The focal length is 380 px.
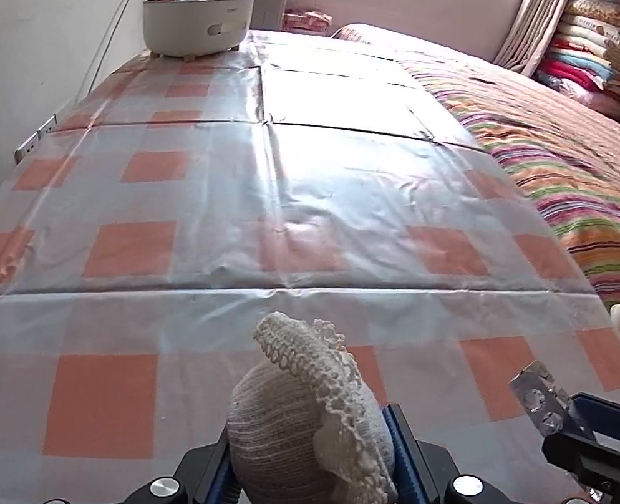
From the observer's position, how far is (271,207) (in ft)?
0.935

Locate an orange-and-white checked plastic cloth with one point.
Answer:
(204, 242)

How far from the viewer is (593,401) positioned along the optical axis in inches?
5.79

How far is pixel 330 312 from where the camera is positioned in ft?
0.704

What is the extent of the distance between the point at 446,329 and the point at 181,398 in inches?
6.15

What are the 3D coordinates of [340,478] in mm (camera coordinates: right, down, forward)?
(7, 51, 77)

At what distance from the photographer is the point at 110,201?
0.877ft

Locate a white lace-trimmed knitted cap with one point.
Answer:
[309, 455]

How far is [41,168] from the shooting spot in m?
0.296

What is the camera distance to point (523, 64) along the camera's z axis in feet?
7.634

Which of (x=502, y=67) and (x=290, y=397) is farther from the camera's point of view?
(x=502, y=67)

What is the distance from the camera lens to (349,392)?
0.084 metres

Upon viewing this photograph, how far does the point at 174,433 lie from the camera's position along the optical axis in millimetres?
148

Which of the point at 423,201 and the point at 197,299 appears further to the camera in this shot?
the point at 423,201

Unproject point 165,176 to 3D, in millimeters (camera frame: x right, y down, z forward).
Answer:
(-119, -66, 301)

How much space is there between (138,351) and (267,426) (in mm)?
117

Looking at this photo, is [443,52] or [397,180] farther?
[443,52]

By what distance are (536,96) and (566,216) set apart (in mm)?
901

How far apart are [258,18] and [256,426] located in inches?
88.35
